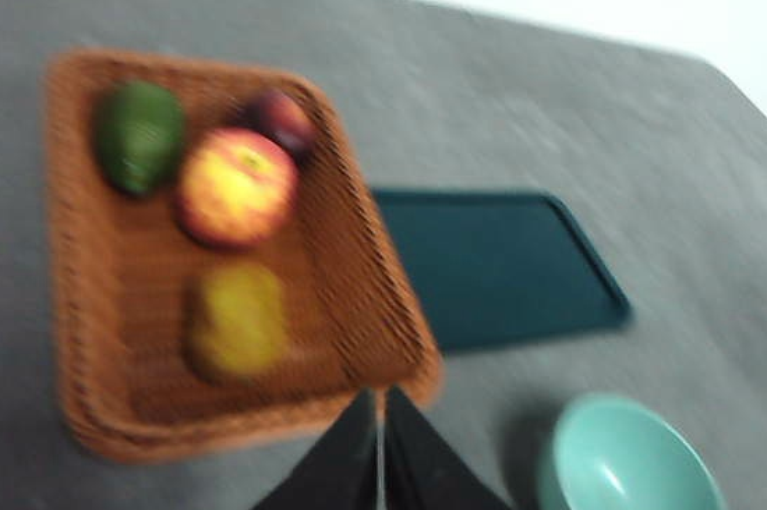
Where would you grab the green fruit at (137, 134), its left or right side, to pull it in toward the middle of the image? right
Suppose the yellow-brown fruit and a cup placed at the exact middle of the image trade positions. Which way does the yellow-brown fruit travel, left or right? right
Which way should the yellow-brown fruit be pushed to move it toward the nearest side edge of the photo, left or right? left
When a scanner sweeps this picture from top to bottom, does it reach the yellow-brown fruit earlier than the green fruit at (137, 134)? no
